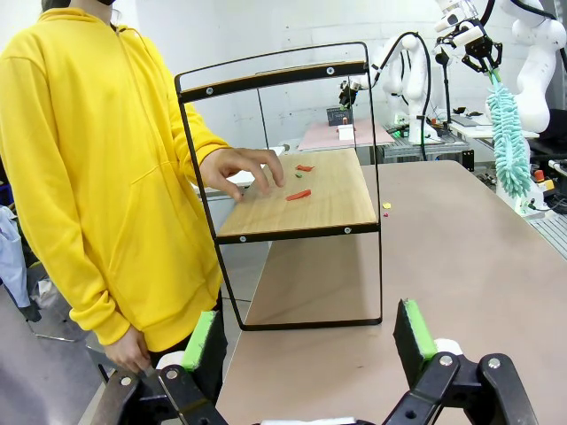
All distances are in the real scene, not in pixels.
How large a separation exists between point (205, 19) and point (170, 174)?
111.38 inches

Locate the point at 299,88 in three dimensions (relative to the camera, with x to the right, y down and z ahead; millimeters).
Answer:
(93, -1527, 3245)

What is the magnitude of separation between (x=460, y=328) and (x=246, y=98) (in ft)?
11.224

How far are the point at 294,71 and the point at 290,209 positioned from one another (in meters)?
0.191

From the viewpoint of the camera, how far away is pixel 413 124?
1.859 meters

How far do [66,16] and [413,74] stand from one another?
1868 millimetres

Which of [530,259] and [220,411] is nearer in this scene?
[220,411]

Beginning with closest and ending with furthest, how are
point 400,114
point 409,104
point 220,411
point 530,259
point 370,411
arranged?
point 370,411 < point 220,411 < point 530,259 < point 409,104 < point 400,114

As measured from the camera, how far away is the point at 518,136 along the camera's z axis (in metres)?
0.493

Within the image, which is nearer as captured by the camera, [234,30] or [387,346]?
[387,346]

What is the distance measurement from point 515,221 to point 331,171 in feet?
1.469

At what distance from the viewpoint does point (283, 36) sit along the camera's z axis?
299.6 cm

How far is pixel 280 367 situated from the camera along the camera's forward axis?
1.266ft

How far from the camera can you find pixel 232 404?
0.340m

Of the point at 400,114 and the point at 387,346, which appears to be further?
the point at 400,114

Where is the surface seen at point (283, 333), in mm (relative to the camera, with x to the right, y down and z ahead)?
(-11, 151, 444)

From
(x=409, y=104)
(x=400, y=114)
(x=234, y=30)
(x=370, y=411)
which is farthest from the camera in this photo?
(x=234, y=30)

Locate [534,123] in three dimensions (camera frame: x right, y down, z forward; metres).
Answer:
(0.717, -0.309, 0.709)

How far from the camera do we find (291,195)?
483 mm

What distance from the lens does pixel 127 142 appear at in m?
0.448

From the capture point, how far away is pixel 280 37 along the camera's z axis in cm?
300.3

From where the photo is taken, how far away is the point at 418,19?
2.731 m

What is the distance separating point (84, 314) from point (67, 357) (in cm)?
177.3
